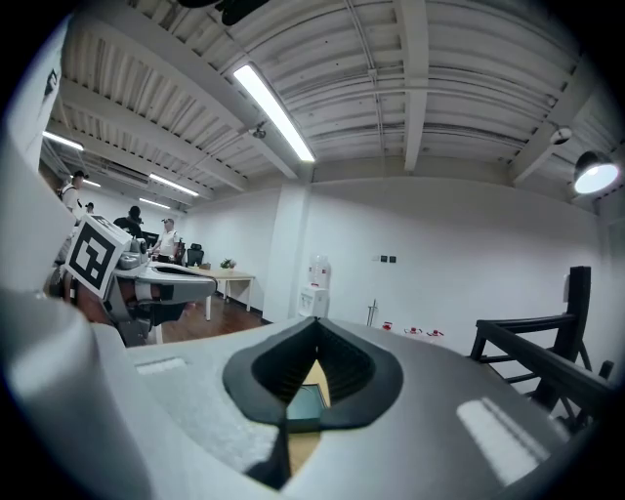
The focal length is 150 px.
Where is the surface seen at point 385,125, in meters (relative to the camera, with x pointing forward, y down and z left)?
(1.376, -1.470, -0.818)

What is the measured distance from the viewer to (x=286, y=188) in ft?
7.70

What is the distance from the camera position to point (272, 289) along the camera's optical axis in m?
2.17

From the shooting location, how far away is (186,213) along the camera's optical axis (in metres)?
4.49

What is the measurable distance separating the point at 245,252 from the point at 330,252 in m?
1.76

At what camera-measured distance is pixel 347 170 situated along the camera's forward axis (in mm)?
2116

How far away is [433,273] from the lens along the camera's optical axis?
1529mm

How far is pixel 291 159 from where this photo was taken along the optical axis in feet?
6.75

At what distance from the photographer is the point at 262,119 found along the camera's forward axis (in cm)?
140.8

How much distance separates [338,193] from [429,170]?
4.538 ft

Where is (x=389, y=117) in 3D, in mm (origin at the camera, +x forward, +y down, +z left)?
(1246, -1475, -815)

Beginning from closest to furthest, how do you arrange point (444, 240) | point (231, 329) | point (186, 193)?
point (444, 240) < point (231, 329) < point (186, 193)

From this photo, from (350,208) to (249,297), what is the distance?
93.63 inches

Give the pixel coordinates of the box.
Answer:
(305,403)

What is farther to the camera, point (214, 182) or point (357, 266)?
point (214, 182)

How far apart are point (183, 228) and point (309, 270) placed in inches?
223.86

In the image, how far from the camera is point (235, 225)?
300.2cm

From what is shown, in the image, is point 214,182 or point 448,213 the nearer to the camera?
point 448,213
